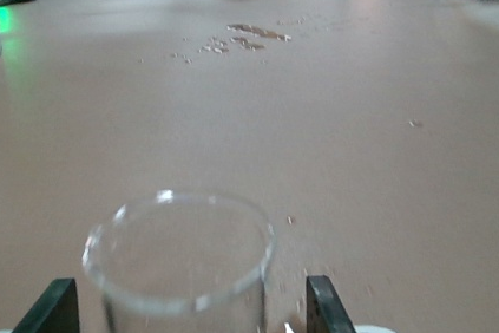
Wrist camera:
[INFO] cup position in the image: (179,291)
